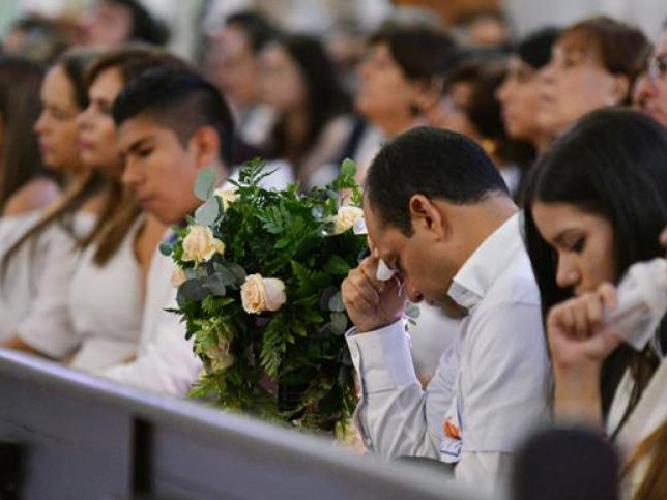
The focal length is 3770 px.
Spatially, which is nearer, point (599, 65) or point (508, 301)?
point (508, 301)

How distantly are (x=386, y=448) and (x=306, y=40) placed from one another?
29.2ft

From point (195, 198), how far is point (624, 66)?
1460 millimetres

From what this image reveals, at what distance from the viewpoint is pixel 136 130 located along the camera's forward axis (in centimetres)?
867

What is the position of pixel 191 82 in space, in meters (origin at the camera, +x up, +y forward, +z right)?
(0.39, 8.82, -0.33)

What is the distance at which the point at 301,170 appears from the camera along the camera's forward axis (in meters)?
14.8

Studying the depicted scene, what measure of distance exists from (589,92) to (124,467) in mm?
4707

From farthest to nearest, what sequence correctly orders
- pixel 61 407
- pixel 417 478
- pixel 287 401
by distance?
1. pixel 287 401
2. pixel 61 407
3. pixel 417 478

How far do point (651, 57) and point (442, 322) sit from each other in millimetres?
1523

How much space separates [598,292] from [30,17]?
1538 cm

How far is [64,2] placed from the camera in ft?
72.8

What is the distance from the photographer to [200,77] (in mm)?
8964

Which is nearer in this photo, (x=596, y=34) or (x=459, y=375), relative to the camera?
(x=459, y=375)

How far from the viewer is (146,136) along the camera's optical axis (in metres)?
8.67

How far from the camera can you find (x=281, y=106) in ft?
50.3

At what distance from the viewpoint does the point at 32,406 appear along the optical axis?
18.5 feet

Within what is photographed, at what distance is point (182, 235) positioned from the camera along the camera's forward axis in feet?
21.8

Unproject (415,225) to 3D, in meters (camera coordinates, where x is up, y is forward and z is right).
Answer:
(0.04, 6.12, 0.13)

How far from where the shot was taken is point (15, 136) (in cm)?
1090

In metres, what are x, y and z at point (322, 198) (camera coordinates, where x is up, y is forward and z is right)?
(0.09, 6.68, -0.02)

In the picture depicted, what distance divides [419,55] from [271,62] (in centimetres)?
249

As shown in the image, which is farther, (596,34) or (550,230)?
(596,34)

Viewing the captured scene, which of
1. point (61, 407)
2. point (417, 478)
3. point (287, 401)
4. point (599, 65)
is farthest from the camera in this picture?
point (599, 65)
